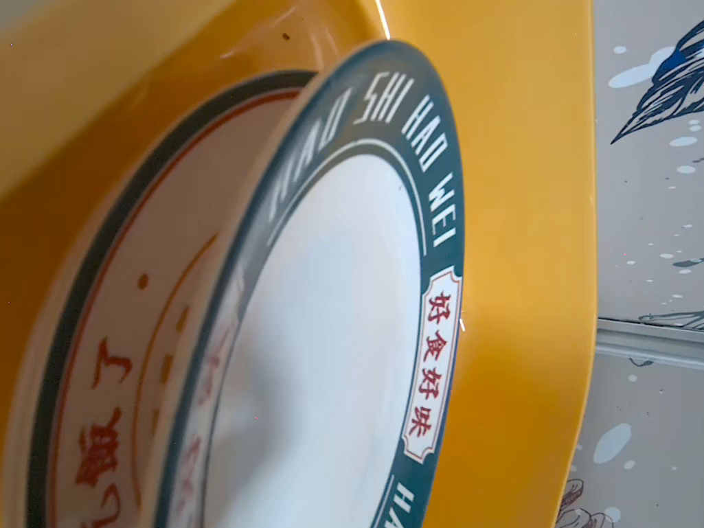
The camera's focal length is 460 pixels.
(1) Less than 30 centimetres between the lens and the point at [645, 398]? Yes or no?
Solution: no
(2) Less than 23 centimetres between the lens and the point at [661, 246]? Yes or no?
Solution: no
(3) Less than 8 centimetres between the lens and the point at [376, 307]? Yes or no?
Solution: no
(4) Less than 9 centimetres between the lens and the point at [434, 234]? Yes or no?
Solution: no
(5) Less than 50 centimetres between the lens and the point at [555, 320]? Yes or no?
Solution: yes
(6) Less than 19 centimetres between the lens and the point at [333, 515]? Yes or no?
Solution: yes
